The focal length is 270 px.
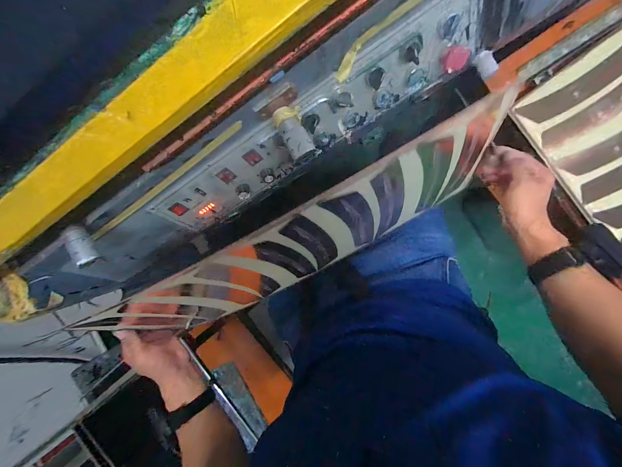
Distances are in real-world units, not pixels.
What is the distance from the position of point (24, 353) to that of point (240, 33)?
173.0 centimetres

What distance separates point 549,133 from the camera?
51.6 cm

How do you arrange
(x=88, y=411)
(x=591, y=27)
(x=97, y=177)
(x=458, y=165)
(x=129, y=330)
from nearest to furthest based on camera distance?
1. (x=97, y=177)
2. (x=458, y=165)
3. (x=129, y=330)
4. (x=591, y=27)
5. (x=88, y=411)

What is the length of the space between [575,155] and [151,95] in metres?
0.693

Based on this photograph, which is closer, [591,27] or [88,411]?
[591,27]

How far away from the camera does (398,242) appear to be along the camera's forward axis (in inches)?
20.32

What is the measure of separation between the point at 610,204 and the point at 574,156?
11.4cm

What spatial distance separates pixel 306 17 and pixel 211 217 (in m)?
0.434

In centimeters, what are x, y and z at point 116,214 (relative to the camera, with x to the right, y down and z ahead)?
(-33.8, -3.4, 47.2)

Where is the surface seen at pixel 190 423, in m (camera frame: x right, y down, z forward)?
(-0.198, 0.313, 0.448)

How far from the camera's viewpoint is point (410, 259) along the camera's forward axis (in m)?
0.493

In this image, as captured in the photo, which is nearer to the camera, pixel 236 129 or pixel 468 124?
pixel 468 124

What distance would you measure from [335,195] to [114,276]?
592 millimetres

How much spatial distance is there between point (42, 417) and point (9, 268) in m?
1.057

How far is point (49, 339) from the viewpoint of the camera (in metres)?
1.277

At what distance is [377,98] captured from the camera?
449 millimetres

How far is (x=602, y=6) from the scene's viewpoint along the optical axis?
0.497 meters

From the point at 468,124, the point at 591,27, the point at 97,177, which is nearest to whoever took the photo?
the point at 97,177

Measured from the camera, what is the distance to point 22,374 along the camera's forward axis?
1140 mm

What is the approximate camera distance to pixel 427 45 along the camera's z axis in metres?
0.408

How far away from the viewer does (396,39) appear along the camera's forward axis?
384 millimetres

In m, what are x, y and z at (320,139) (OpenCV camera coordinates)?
(0.016, -0.165, 0.475)

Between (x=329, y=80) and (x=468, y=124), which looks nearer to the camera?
(x=468, y=124)
